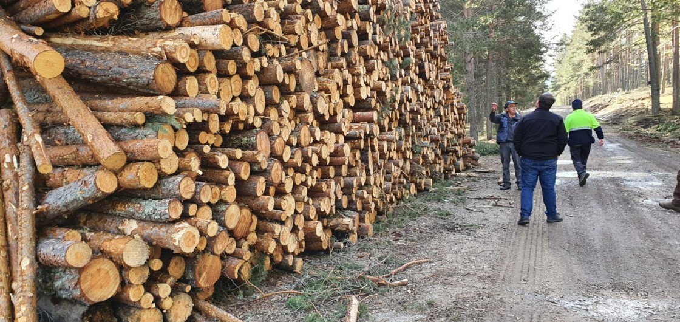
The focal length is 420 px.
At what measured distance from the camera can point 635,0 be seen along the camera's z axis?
844 inches

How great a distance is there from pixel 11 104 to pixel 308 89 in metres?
3.31

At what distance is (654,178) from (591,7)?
1920 centimetres

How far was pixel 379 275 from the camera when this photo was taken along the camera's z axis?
482 cm

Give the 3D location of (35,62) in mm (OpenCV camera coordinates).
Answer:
(-2514, -810, 3445)

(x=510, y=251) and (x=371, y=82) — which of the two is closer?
(x=510, y=251)

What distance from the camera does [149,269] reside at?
373cm

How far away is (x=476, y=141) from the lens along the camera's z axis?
64.2ft

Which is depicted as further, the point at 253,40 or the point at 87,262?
the point at 253,40

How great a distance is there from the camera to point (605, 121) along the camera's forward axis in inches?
1137

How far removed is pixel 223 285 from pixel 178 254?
2.70 feet

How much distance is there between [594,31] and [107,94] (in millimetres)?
26739

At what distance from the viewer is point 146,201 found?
375cm

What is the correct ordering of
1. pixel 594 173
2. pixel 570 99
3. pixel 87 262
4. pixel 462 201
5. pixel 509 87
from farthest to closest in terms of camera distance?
pixel 570 99
pixel 509 87
pixel 594 173
pixel 462 201
pixel 87 262

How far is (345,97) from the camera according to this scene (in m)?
7.13

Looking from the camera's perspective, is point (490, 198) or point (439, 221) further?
point (490, 198)

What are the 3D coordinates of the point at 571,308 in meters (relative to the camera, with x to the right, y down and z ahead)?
(2.14, 1.36, 3.85)

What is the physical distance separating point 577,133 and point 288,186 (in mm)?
6850

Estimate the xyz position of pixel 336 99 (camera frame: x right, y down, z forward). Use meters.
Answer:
(-0.05, -0.94, 6.38)

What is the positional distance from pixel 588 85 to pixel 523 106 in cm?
2321

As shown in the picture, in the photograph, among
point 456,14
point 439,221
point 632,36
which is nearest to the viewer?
point 439,221

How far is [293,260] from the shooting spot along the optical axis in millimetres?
5102

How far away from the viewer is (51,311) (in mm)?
3486
